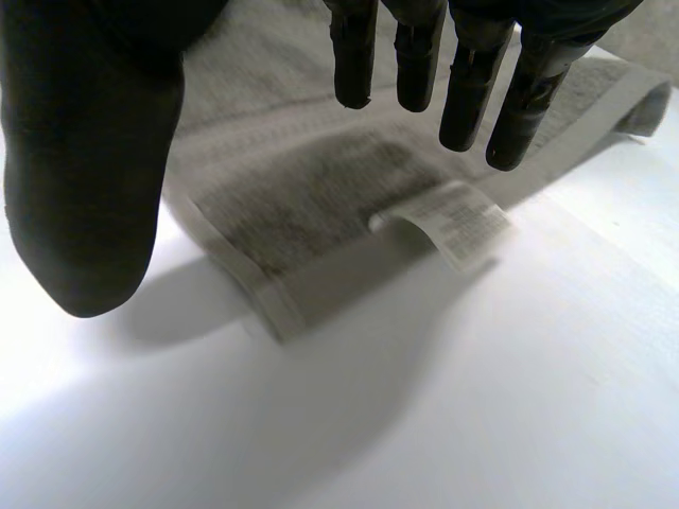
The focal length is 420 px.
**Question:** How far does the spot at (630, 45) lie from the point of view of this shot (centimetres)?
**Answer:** Looks like 61.1 centimetres.

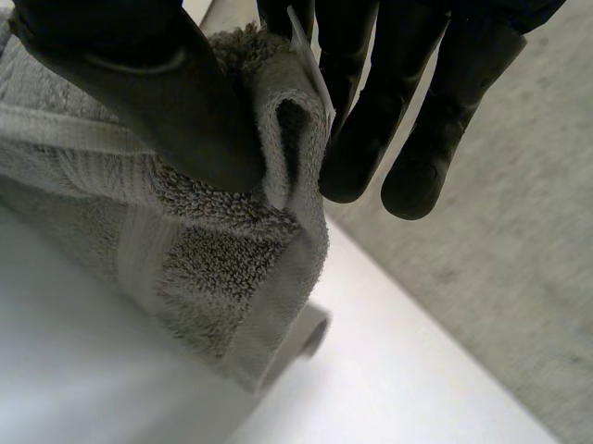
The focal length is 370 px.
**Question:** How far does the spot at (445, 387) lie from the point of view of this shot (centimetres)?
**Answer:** Looks like 48.9 centimetres.

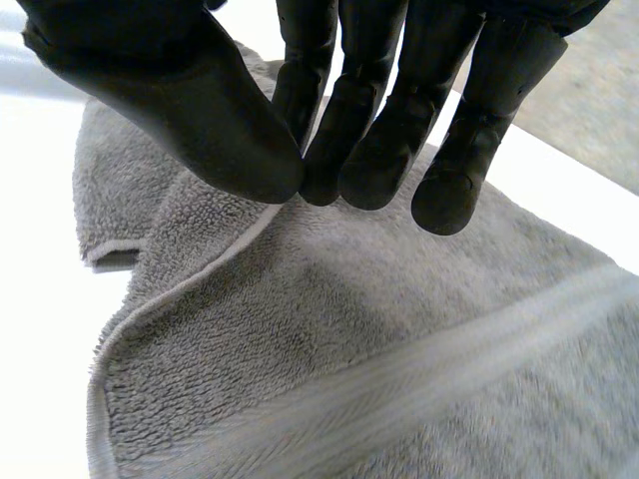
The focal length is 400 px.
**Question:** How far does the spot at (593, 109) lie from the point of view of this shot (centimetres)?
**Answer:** Looks like 62.4 centimetres.

